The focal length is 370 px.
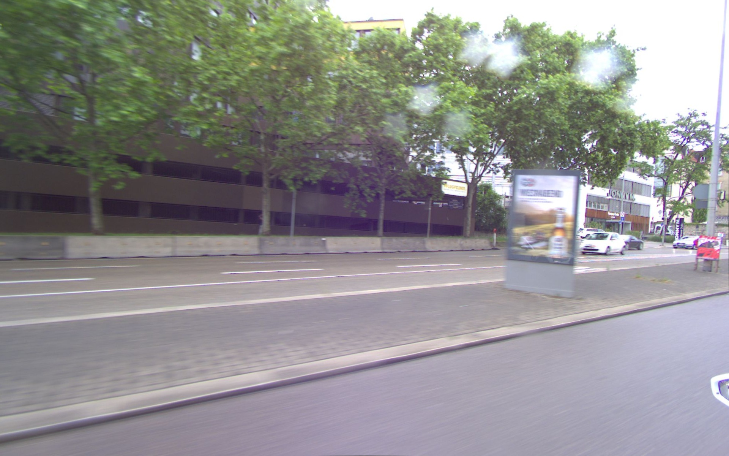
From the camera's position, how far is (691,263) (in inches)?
577

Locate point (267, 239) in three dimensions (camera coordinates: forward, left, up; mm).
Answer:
(17583, 4674, -380)

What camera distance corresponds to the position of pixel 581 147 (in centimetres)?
2849

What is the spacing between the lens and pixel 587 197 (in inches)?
2208

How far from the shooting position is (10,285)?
24.1 ft

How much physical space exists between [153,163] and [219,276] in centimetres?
2385

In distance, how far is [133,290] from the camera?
697cm

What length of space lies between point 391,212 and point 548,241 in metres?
24.8

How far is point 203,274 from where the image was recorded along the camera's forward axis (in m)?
9.56

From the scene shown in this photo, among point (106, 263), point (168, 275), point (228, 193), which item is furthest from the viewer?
point (228, 193)

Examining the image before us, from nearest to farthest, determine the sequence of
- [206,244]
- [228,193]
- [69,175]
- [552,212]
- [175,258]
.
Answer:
1. [552,212]
2. [175,258]
3. [206,244]
4. [69,175]
5. [228,193]

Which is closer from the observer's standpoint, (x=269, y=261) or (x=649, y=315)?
(x=649, y=315)

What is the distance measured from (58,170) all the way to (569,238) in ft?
84.3

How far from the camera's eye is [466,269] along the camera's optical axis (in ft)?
39.0

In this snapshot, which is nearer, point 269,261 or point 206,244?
point 269,261

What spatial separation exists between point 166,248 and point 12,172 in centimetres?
1260

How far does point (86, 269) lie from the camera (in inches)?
397

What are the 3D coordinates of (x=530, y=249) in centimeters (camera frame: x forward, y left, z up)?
(825, -361, -39)

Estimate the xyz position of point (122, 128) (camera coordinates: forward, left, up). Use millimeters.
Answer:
(20093, 13146, 5277)

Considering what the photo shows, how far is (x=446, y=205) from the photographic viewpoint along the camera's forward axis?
35905 mm

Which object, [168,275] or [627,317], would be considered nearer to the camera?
[627,317]

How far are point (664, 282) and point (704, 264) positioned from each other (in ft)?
19.9

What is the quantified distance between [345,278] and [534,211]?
460 centimetres
